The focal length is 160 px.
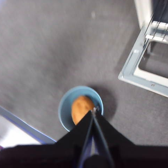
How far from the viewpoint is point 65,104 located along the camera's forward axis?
1.390 feet

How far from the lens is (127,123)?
39.4cm

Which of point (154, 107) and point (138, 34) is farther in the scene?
point (138, 34)

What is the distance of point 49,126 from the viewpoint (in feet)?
1.559

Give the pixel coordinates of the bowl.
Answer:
(67, 105)

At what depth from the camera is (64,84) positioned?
1.632 ft

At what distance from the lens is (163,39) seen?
1.175 ft

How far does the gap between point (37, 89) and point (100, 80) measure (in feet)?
0.718

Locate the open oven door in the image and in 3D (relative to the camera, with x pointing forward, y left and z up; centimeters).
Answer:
(161, 80), at (34.5, -17.5, 0.7)

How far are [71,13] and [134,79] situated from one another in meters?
0.353

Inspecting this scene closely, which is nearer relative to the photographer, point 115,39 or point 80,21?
point 115,39

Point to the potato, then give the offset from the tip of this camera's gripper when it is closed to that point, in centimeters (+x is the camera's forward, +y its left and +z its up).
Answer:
(81,108), offset (25.3, 1.4, -3.4)

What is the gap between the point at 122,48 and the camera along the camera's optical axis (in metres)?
0.455

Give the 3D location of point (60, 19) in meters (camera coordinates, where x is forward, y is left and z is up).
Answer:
(0.582, 0.087, 0.235)

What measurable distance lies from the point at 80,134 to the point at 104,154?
1.7 centimetres

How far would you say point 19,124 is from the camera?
1.703ft

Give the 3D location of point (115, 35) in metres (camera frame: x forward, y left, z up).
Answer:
(0.476, -0.095, 0.149)

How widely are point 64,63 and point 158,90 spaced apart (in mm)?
301

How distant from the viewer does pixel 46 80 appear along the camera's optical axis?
528 mm

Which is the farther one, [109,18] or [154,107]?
[109,18]
